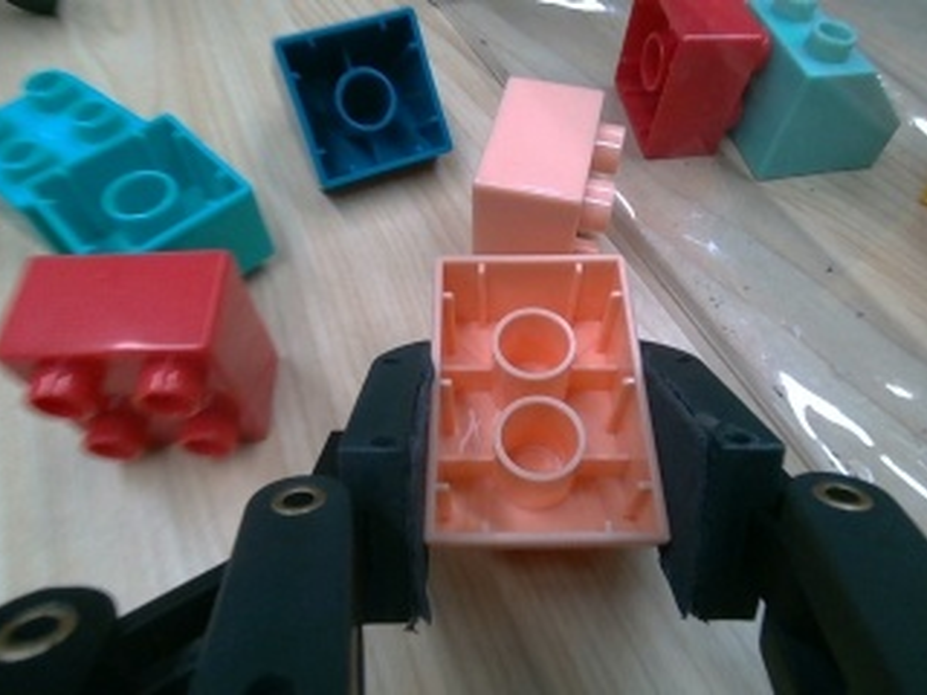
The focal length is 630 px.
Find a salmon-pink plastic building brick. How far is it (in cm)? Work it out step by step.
Location: (543, 183)
Edge pixels: (482, 163), (611, 183)
Size in the image = sqrt((611 - 482)^2 + (183 - 163)^2) = 131 px
Actual size ≈ 2.4 cm
Distance = focal length * actual size / size in the image = 630 * 2.4 / 131 = 11.5 cm
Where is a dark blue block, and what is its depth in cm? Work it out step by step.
Location: (357, 68)
Edge pixels: (299, 115), (430, 77)
Size in the image = sqrt((430 - 299)^2 + (115 - 77)^2) = 136 px
Actual size ≈ 3.0 cm
Distance = focal length * actual size / size in the image = 630 * 3.0 / 136 = 13.9 cm
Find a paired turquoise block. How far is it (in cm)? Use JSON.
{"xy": [818, 125], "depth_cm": 14.2}
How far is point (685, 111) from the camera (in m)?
0.146
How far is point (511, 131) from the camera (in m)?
0.115
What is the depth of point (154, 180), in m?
0.122
